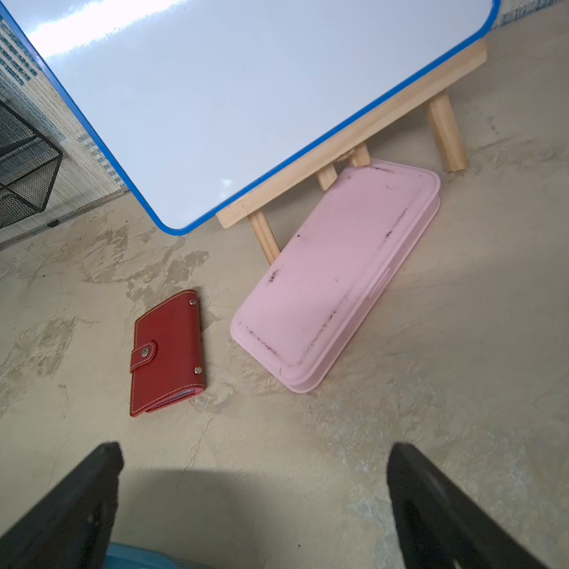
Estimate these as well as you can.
Input: which direction should the robot hand go, and how much, to face the wooden easel straight on
a: left 0.069 m, up 0.064 m b: right 0.069 m, down 0.064 m c: left 0.069 m, down 0.064 m d: right 0.069 m, up 0.064 m
Output: d
Input: Which way must you shift to be aligned with the whiteboard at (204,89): left or right?
a: left b: right
Output: a
Input: Which vertical way does the arm shift, in its camera's picture, to aim straight at the whiteboard?
a: up b: down
Output: a
Input: Is the gripper going to be short of the wooden easel even after moving 0.26 m in the direction it points?
a: Yes b: No
Output: b
Input: Tell me whether the red wallet sits left of the fingers.
a: No b: Yes
Output: b
Input: my fingertips and the pink case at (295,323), less than 0.2 m apart?
a: Yes b: No
Output: a
